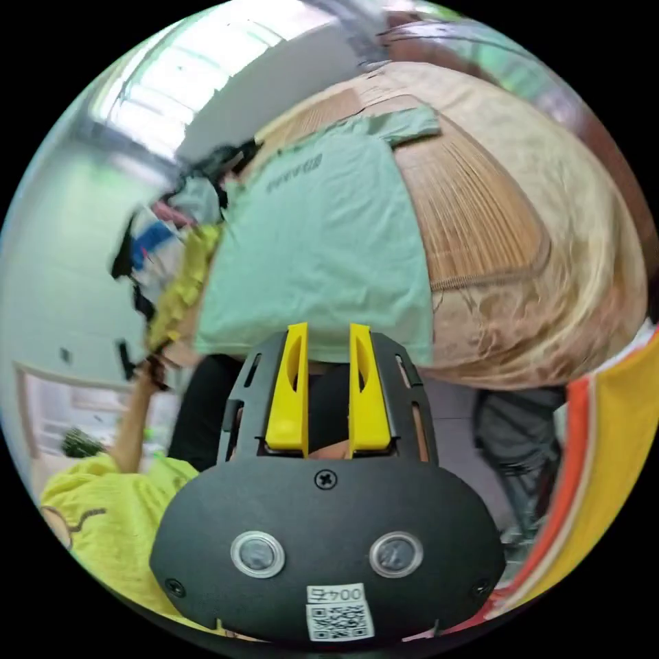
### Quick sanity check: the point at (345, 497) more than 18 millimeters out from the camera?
yes

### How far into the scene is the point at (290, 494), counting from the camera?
42 millimeters

